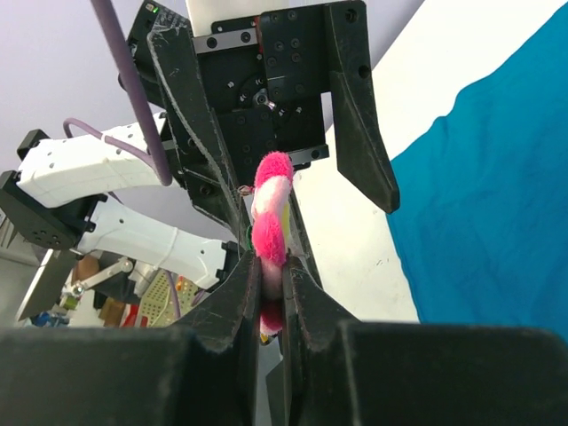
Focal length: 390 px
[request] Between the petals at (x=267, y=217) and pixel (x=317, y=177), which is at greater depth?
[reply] Pixel (x=317, y=177).
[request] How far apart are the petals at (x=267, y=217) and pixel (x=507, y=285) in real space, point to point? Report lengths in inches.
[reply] 12.5 inches.
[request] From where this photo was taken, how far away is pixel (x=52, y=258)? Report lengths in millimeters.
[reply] 998 millimeters.
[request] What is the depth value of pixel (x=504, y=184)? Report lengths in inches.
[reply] 15.7 inches.
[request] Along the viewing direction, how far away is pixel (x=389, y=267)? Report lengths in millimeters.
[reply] 496 millimeters.
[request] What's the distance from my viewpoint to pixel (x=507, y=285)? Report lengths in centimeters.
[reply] 35.5 centimeters.
